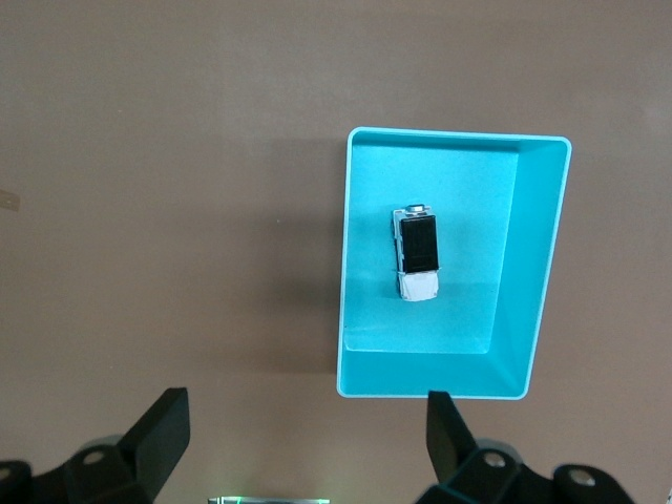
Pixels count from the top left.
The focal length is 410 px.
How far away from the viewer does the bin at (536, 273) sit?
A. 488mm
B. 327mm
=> A
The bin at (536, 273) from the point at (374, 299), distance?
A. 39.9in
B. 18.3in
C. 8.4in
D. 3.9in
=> C
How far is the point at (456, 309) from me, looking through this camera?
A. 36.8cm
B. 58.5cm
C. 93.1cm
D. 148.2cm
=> B
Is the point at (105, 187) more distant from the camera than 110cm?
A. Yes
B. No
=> B
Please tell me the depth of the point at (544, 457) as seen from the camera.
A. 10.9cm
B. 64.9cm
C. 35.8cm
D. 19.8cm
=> B
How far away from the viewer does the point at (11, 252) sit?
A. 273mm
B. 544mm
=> B
